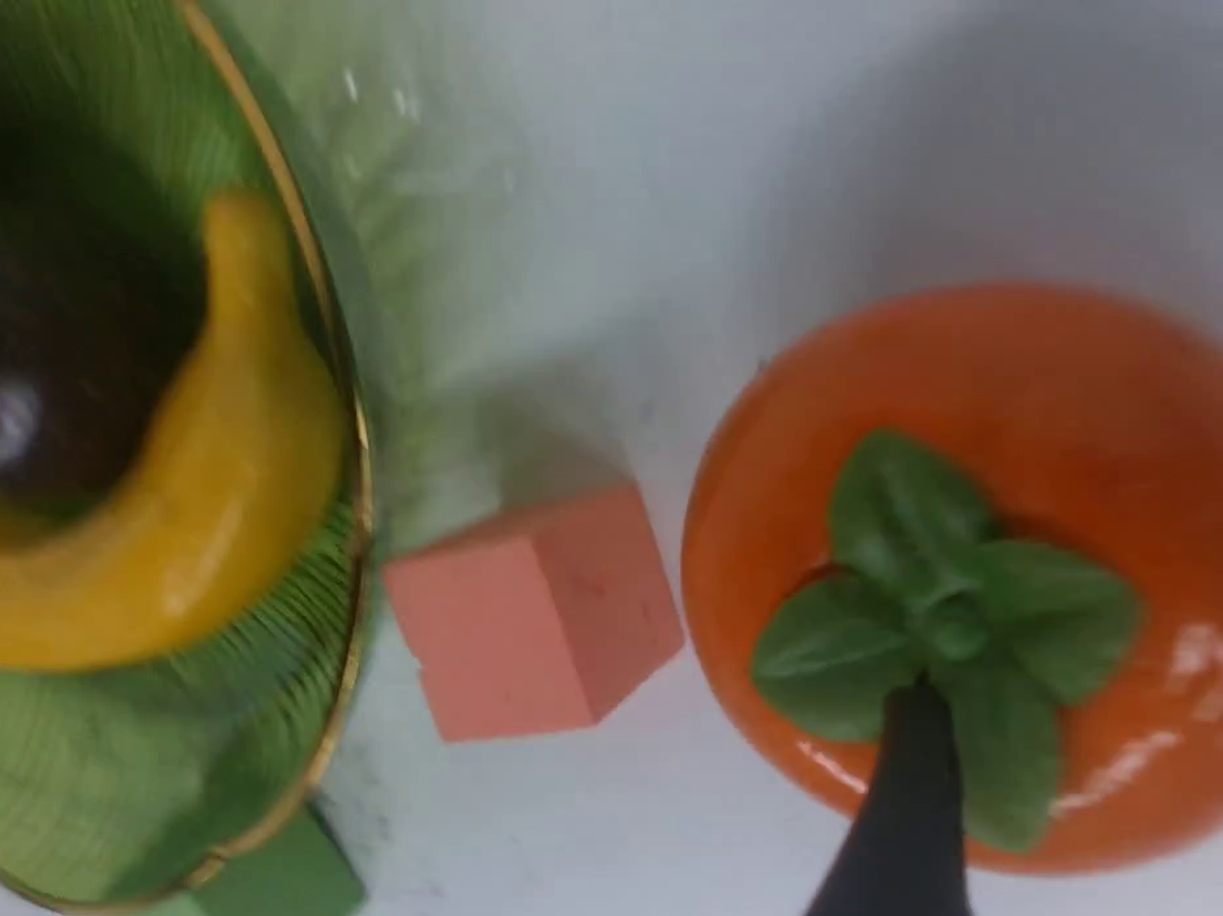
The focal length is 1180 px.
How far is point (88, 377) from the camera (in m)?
0.228
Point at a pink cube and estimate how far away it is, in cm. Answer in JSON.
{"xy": [534, 608], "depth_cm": 19.8}
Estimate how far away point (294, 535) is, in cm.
22.8
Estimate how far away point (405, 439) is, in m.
0.245
